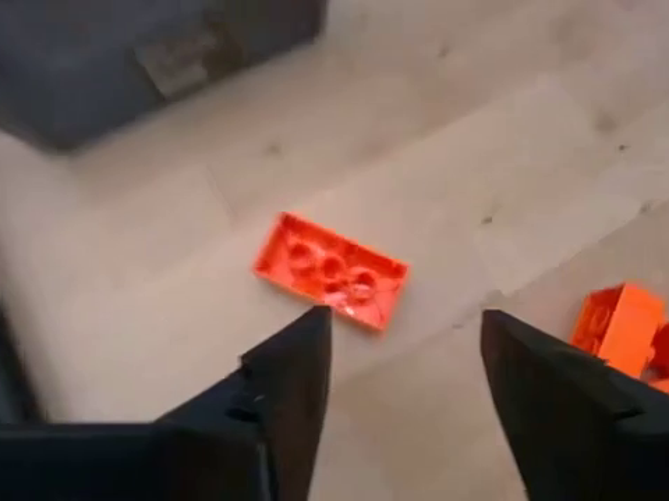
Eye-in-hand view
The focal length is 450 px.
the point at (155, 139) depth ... 9.7 in.
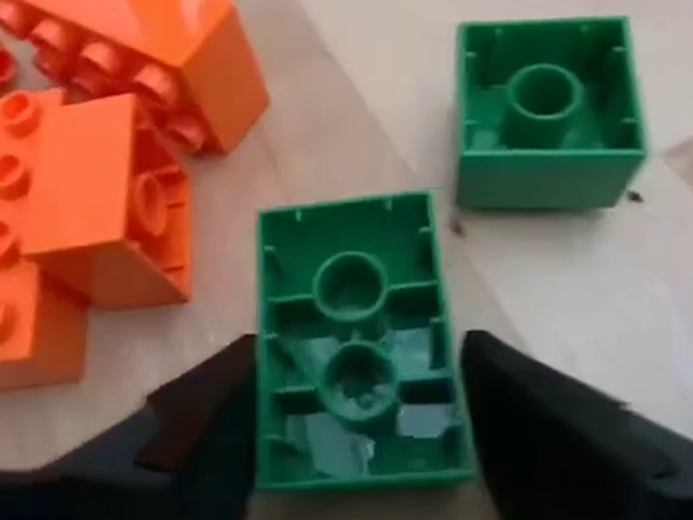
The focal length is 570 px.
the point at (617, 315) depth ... 4.4 in.
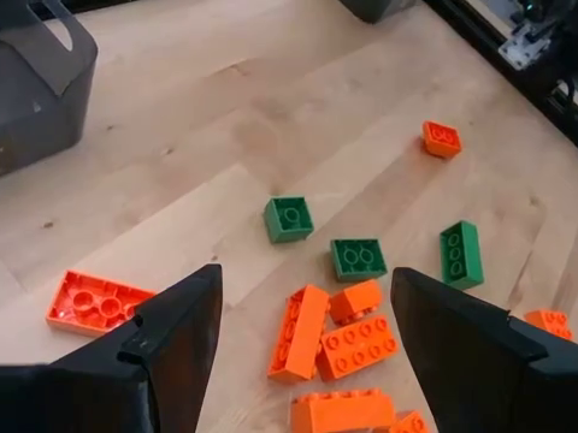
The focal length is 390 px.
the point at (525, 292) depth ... 17.2 in.
